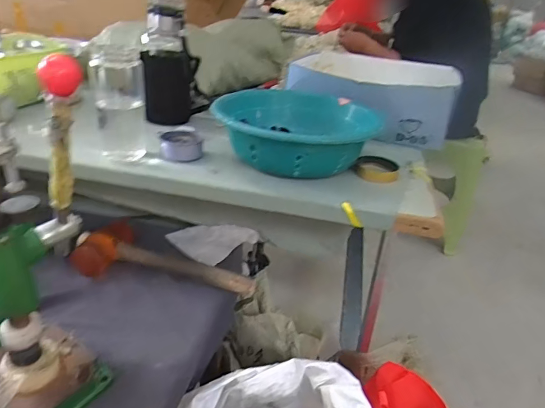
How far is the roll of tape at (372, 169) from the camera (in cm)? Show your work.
Endpoints: (352, 167), (399, 174)
Real span ~ 7.8 cm
Apparent span = sqrt((399 - 352)**2 + (174 - 167)**2) = 48 px
Focal length ~ 410 px
Distance from the camera = focal length * real span / apparent span = 410 * 7.8 / 48 = 66.6 cm
